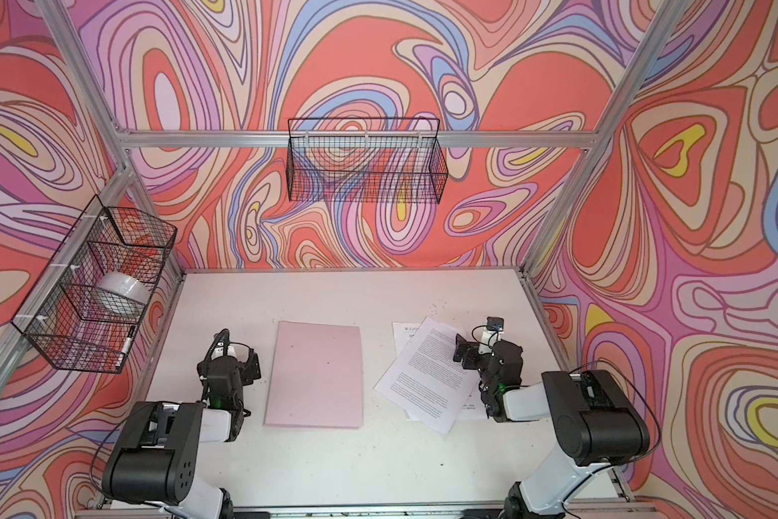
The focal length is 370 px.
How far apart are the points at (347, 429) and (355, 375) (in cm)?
14.5
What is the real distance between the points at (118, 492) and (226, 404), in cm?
30.0
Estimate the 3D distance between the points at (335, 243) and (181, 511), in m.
0.868
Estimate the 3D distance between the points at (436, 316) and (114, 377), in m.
0.899
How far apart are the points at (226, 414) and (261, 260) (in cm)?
66.9
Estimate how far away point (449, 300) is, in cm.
115.4
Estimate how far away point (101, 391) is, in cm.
86.4
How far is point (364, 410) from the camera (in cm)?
91.7
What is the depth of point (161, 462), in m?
0.452
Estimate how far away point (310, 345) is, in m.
1.039
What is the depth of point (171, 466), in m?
0.450
